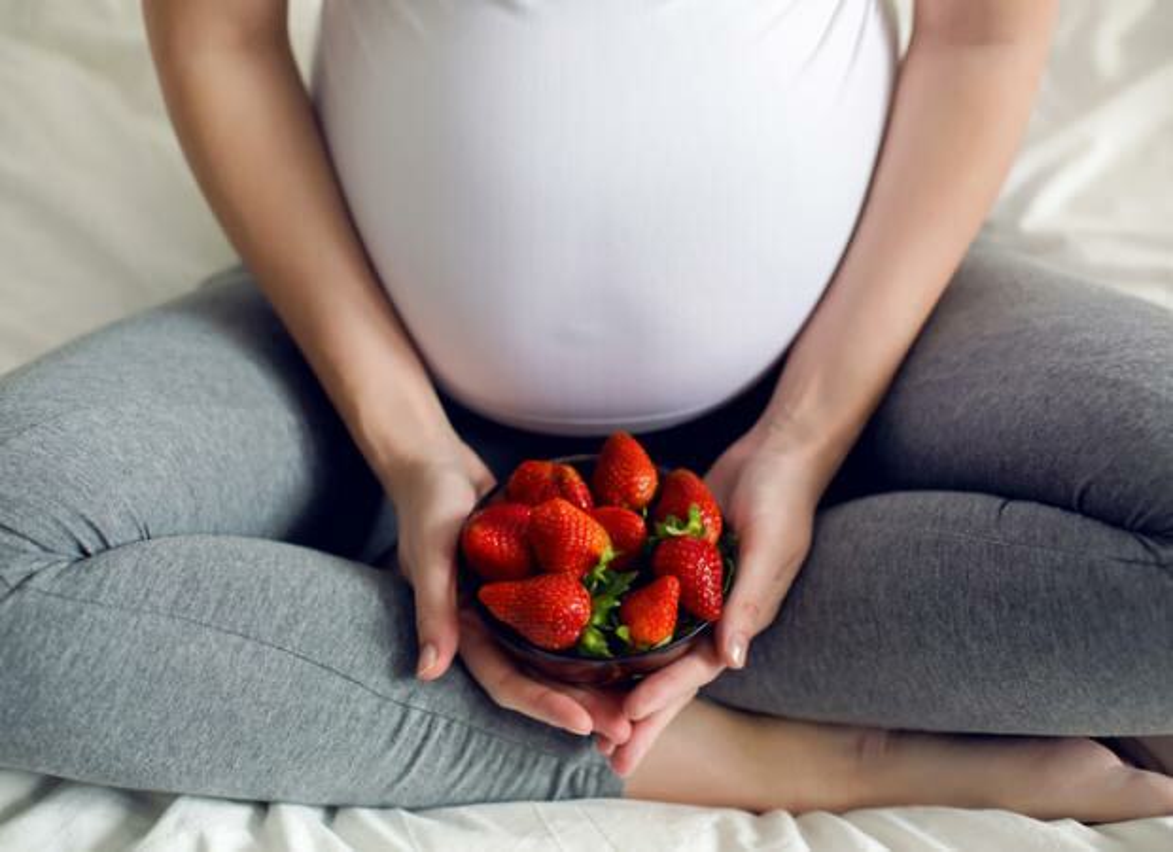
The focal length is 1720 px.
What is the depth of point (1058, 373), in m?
0.787
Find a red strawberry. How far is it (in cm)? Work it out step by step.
Location: (542, 608)
Edges: (477, 593), (589, 620)
Span in the image = sqrt((589 - 477)**2 + (620 - 593)**2) = 115 px
Actual span ~ 4.8 cm
Distance = focal length * actual span / span in the image = 1720 * 4.8 / 115 = 71.8 cm
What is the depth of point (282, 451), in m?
0.866
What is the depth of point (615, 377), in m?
0.866
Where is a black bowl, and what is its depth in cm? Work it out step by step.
Location: (570, 657)
Edges: (462, 593), (704, 635)
Span in the image = sqrt((704 - 462)**2 + (635 - 593)**2) = 246 px
Actual span ~ 10.6 cm
Distance = focal length * actual span / span in the image = 1720 * 10.6 / 246 = 74.1 cm
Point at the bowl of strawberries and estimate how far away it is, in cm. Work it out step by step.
Location: (598, 563)
Edges: (458, 568), (735, 555)
Span in the image = sqrt((735 - 458)**2 + (568 - 555)**2) = 277 px
Actual span ~ 12.0 cm
Distance = focal length * actual span / span in the image = 1720 * 12.0 / 277 = 74.5 cm
